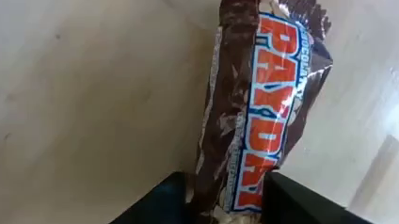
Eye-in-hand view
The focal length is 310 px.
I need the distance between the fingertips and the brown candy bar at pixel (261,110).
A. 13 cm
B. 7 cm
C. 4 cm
C
